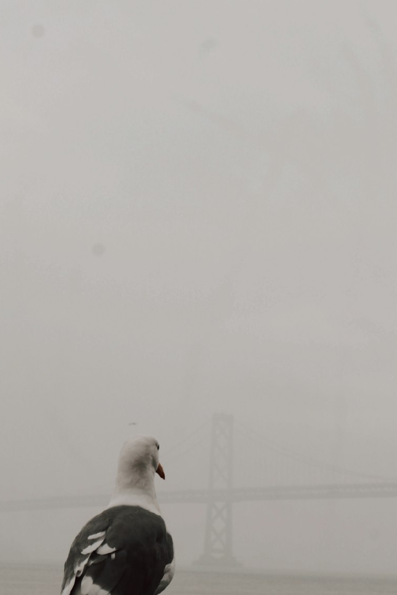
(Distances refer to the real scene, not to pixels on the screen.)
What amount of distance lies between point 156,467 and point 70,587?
0.48 m

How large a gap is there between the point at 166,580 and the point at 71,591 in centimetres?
31

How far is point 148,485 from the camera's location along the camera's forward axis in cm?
273

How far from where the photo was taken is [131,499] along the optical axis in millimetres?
2681

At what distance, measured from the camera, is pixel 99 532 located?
2526 millimetres

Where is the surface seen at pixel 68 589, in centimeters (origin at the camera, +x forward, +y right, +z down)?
(238, -27, 60)

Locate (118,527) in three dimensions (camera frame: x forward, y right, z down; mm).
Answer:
(2545, -175, 506)

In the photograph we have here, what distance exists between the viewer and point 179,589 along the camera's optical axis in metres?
77.9

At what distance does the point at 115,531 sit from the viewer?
2529 millimetres

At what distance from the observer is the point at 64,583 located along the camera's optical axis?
243 centimetres

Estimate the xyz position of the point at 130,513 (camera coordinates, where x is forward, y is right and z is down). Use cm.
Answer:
(261, -15, 49)

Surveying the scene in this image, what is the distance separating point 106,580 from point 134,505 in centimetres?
30

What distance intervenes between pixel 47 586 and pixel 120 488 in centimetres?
6900

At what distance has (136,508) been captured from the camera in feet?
8.68

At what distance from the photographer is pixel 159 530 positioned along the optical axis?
2621 mm

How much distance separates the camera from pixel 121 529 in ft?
8.34
